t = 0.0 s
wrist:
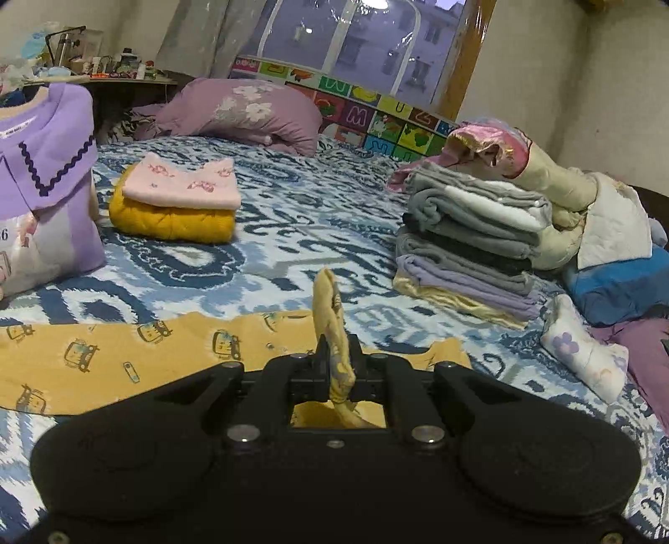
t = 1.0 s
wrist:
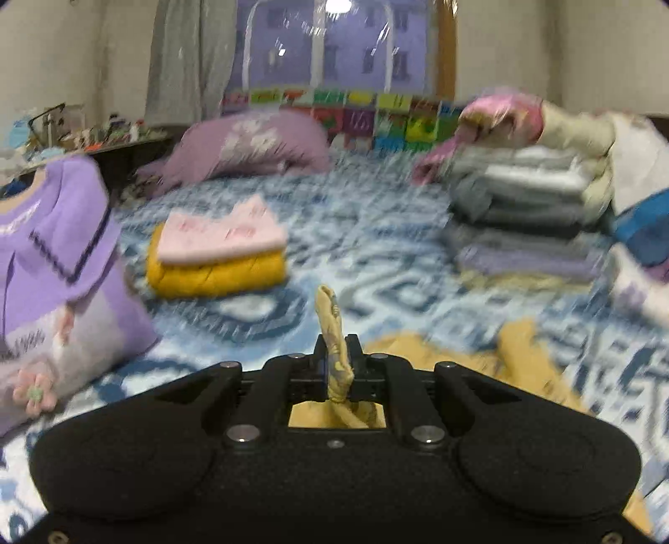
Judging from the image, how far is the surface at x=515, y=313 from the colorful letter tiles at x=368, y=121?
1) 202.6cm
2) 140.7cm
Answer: 2) 140.7cm
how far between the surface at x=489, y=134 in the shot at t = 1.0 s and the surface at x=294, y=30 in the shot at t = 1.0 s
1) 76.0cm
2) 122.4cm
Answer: 2) 122.4cm
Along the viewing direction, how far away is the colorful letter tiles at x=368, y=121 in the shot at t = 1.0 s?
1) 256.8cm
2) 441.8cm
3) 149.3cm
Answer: 3) 149.3cm
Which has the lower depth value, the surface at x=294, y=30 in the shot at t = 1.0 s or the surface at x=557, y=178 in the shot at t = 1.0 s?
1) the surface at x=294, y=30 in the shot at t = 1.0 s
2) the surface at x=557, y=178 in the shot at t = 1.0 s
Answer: 2) the surface at x=557, y=178 in the shot at t = 1.0 s
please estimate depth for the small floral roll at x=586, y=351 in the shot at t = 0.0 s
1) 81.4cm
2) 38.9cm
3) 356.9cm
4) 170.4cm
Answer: 2) 38.9cm
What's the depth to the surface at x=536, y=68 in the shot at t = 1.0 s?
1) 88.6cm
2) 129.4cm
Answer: 2) 129.4cm
